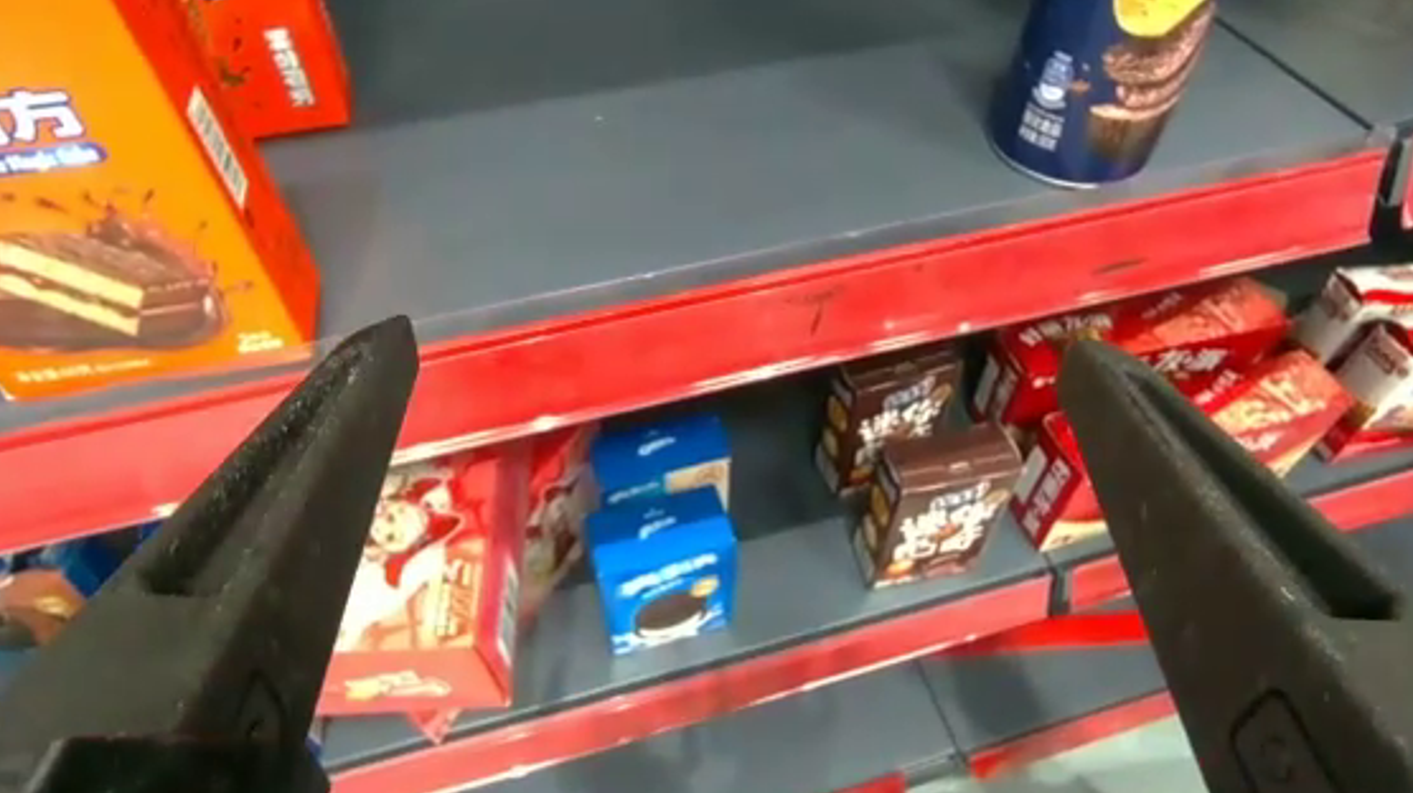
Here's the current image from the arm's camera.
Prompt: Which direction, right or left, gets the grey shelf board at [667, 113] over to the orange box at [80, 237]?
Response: left

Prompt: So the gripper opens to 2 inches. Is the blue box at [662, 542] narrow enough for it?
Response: no

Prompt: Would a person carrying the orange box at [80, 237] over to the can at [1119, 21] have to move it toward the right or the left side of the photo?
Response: right

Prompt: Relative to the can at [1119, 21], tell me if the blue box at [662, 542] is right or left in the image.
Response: left

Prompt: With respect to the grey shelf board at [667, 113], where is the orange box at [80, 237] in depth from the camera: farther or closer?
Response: closer

